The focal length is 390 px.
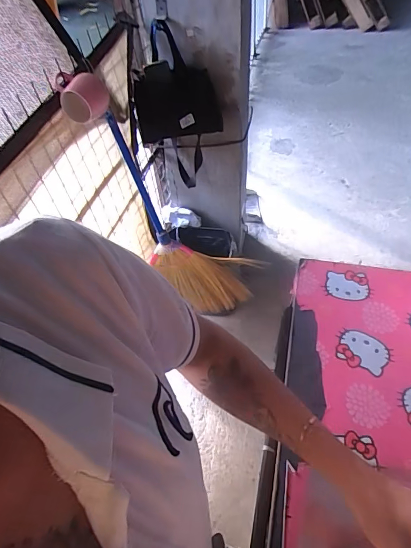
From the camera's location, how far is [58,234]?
0.249m

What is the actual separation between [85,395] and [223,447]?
1.341 meters

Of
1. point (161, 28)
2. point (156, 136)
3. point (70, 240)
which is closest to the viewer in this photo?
point (70, 240)

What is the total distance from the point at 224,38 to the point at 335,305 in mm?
903

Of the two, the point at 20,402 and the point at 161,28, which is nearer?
the point at 20,402

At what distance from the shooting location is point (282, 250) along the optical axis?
2091mm

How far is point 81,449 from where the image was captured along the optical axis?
7.82 inches

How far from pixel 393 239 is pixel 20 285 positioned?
223.7 centimetres

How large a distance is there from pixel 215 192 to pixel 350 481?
1.405 m

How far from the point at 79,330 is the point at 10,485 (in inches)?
3.40

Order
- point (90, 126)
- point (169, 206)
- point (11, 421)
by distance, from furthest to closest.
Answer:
point (169, 206) → point (90, 126) → point (11, 421)

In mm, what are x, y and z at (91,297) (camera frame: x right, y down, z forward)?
(-74, 15, 250)

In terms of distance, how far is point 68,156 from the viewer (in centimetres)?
95.3

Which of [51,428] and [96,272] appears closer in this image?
[51,428]

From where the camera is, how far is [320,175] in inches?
99.34

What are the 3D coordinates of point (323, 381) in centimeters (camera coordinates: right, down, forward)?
(18.9, 17.2, 61.6)

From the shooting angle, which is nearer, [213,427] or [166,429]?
[166,429]

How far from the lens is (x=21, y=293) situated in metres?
0.219

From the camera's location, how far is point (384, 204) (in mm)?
2300

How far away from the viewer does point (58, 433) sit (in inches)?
7.68

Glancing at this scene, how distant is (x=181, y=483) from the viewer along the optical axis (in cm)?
26.7

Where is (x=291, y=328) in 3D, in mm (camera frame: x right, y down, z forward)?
(153, 97, 683)

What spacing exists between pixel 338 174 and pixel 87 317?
8.480 ft
